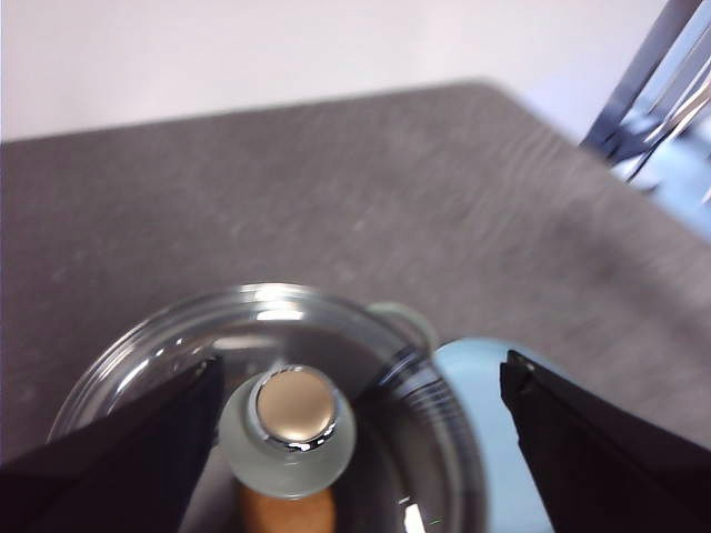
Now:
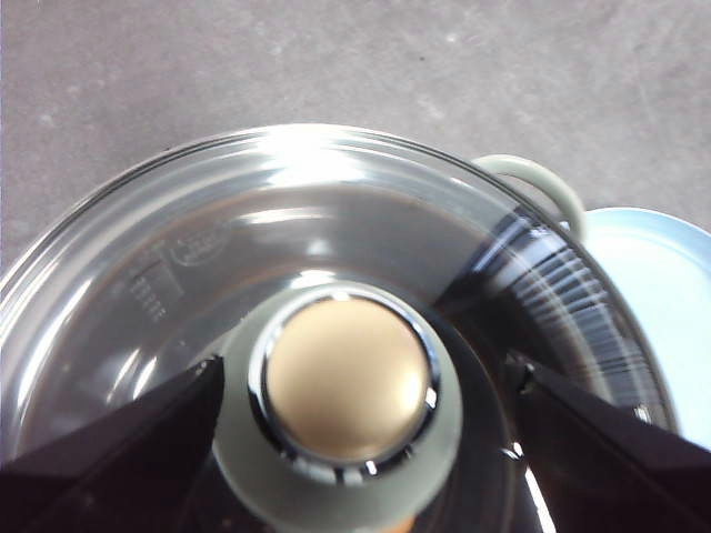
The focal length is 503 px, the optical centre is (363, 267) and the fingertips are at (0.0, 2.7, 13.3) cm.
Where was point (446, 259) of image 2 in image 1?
[357, 372]
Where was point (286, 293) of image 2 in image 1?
[264, 372]
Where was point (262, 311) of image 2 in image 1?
[251, 380]
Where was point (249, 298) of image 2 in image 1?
[234, 388]
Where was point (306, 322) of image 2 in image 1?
[277, 380]
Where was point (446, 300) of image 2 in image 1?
[358, 403]
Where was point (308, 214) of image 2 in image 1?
[267, 340]
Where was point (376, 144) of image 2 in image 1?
[310, 298]
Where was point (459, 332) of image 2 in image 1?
[367, 425]
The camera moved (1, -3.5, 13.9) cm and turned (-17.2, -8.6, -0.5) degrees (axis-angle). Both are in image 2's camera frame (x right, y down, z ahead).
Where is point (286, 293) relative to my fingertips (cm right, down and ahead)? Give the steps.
Same point in image 1: (264, 372)
Lens distortion: small
Corrected for the turn = (264, 372) rotated by (17.2, 8.6, 0.5) degrees = (342, 218)
Disparity in y = 218 - 293 = -75 px
Pixels from centre = 218 - 267 = -49 px
Depth = (focal length * move down - pixels from centre * move ahead) / disparity = (503 * (-3.5) - (-49) * 13.9) / (-75) = (-1760.5 - (-681.1)) / (-75) = -1079.4 / (-75) = 14.4 cm
Right of the camera = (x - centre x) * depth / focal length = (286 - 363) * 14.4 / 503 = -2.2 cm
Down from the camera = (y - centre y) * depth / focal length = (293 - 267) * 14.4 / 503 = 0.7 cm
From the fingertips = (right, down, depth) - fingertips = (-2.2, 0.7, 14.4) - (0.0, 2.7, 13.3) = (-2.2, -2.0, 1.1) cm
Would closing now pinch that exact spot? no
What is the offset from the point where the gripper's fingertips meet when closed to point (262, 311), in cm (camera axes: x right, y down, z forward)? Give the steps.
Same point in image 1: (251, 380)
Lens distortion: small
Corrected for the turn = (251, 380) rotated by (17.2, 8.6, 0.5) degrees = (330, 225)
Disparity in y = 225 - 311 = -86 px
Pixels from centre = 225 - 267 = -42 px
Depth = (focal length * move down - pixels from centre * move ahead) / disparity = (503 * (-3.5) - (-42) * 13.9) / (-86) = (-1760.5 - (-583.8)) / (-86) = -1176.7 / (-86) = 13.7 cm
Right of the camera = (x - centre x) * depth / focal length = (262 - 363) * 13.7 / 503 = -2.8 cm
Down from the camera = (y - centre y) * depth / focal length = (311 - 267) * 13.7 / 503 = 1.2 cm
From the fingertips = (right, down, depth) - fingertips = (-2.8, 1.2, 13.7) - (0.0, 2.7, 13.3) = (-2.8, -1.5, 0.4) cm
Would closing now pinch that exact spot? maybe
